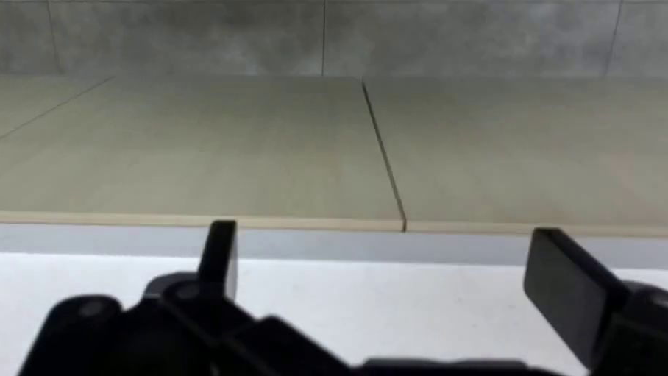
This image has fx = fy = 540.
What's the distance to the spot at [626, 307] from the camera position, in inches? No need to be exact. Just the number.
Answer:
5
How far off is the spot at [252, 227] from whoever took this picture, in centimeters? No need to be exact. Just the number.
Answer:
39
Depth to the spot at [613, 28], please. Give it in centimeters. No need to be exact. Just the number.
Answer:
92
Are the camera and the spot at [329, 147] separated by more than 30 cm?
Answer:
yep
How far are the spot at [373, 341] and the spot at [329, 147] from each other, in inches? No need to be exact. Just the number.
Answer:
9
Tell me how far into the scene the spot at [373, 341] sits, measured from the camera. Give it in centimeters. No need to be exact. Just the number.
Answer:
42
